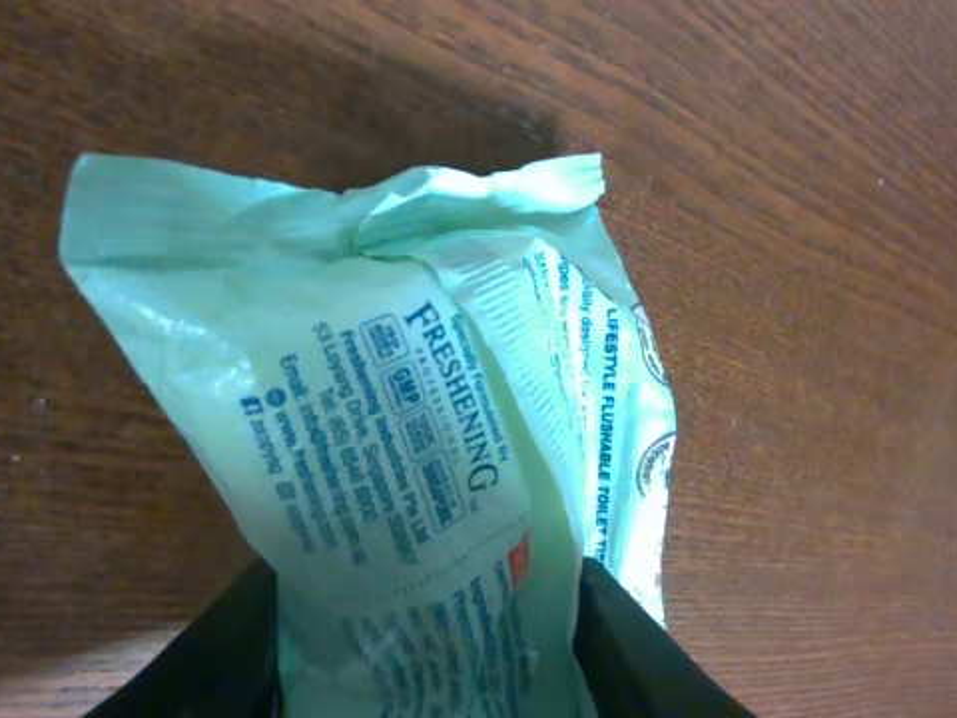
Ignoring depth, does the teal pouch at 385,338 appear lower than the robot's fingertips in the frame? No.
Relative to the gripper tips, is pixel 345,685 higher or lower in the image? In the image, pixel 345,685 appears lower than the gripper tips.
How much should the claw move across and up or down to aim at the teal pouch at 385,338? That's 3 millimetres to the left and 41 millimetres up.
